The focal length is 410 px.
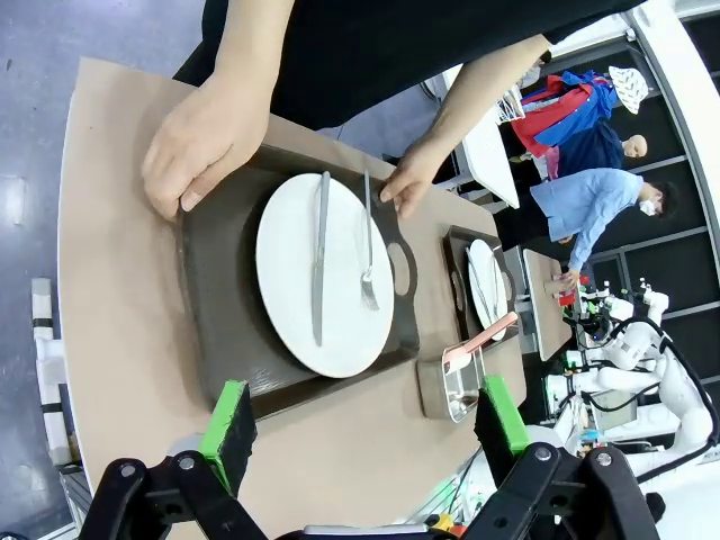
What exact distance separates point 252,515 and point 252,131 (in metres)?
0.372

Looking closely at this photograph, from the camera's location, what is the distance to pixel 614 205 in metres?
1.710

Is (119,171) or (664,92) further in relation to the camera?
(664,92)

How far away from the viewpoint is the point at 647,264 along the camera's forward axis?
3860 mm

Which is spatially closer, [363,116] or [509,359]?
[509,359]

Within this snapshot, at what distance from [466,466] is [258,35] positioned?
1129 mm

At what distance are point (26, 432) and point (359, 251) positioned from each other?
3.057ft

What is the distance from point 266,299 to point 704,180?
4.896 meters

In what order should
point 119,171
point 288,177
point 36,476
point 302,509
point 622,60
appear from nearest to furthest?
point 119,171, point 302,509, point 288,177, point 36,476, point 622,60

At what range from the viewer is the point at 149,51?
125.6 cm

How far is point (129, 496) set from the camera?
0.078 m

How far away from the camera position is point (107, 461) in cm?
26.0

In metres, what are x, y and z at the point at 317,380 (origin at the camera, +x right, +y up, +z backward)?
(-0.049, -0.123, -0.470)

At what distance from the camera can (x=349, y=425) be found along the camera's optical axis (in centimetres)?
50.3

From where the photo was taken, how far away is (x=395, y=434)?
0.579 metres

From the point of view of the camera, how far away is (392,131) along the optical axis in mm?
2661

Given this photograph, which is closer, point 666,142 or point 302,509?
point 302,509

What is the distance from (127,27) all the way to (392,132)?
6.058ft

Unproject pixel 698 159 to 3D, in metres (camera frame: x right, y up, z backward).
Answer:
(3.696, 1.280, -3.215)

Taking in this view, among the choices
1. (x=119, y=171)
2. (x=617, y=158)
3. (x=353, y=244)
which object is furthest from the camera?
(x=617, y=158)

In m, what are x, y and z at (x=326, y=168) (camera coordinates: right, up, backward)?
(-0.044, 0.149, -0.547)

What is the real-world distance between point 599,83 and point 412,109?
5.211ft

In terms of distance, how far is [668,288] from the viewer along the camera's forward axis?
3.722 m
